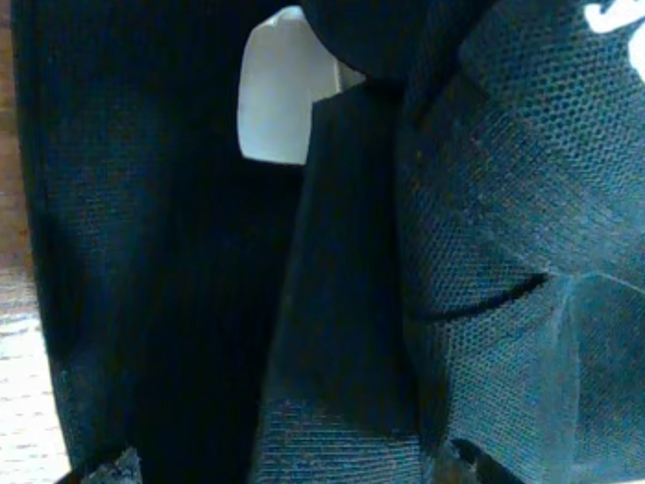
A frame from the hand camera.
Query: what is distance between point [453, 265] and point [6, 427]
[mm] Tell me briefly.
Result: Somewhere around 95 millimetres.
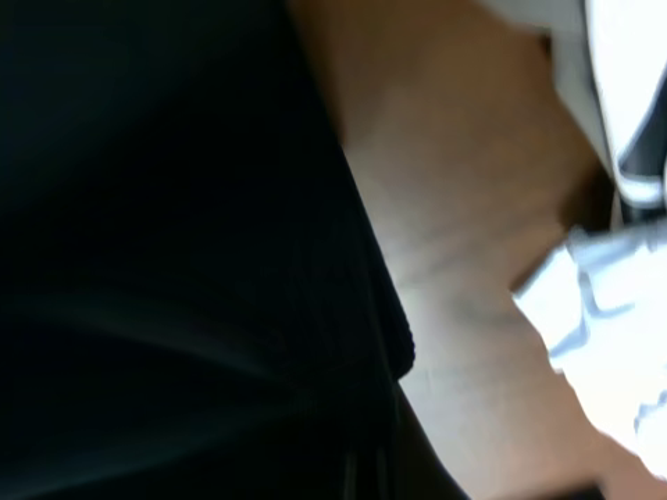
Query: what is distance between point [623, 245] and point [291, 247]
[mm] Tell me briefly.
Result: Somewhere around 128 millimetres.
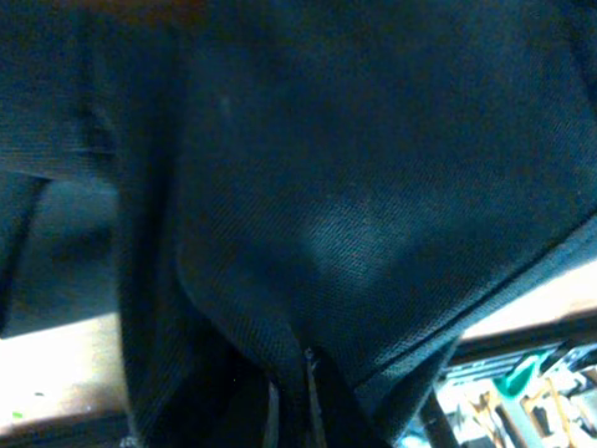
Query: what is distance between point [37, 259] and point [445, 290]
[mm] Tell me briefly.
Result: Somewhere around 147 millimetres.
